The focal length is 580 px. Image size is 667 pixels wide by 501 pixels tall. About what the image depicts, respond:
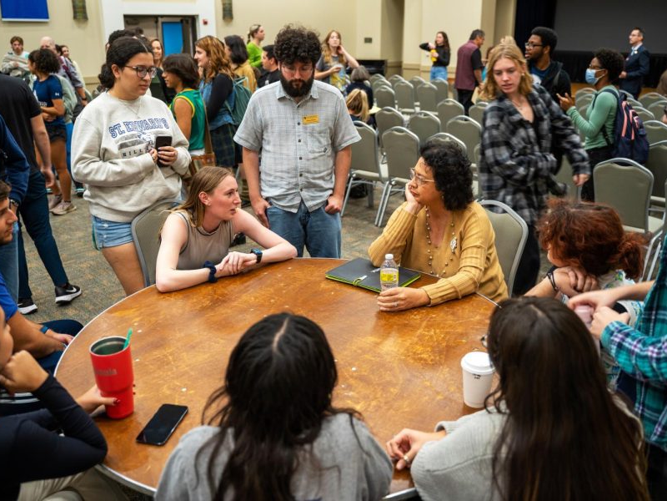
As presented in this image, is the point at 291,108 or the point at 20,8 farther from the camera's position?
the point at 20,8

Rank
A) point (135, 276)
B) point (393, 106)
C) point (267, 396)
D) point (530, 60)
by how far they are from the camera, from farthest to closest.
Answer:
1. point (393, 106)
2. point (530, 60)
3. point (135, 276)
4. point (267, 396)

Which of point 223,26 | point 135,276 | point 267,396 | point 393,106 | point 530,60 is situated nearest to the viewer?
point 267,396

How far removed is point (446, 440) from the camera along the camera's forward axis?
1.24 m

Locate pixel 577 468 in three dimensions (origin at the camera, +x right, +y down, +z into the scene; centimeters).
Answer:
(46, 41, 109)

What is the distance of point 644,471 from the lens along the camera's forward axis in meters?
1.22

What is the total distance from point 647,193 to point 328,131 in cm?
216

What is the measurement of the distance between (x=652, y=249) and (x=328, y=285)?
284 centimetres

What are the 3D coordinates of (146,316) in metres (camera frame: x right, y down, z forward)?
(-0.67, 0.24, 2.10)

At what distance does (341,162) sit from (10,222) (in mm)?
1666

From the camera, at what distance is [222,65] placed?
194 inches

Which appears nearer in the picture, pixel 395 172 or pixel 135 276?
pixel 135 276

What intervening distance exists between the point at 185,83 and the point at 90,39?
8.66m

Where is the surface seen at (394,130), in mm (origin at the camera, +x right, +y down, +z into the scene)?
(539, -1051, 5092)

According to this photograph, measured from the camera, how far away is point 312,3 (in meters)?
14.6

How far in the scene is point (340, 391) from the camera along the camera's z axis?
5.35 ft

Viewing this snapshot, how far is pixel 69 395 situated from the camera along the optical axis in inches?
54.7

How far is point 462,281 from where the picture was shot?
7.14 ft

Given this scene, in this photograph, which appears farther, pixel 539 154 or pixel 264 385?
pixel 539 154

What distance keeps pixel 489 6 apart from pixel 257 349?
512 inches

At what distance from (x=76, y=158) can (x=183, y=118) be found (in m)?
1.37

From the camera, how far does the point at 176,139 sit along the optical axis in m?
3.00

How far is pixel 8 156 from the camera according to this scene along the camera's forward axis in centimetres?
323
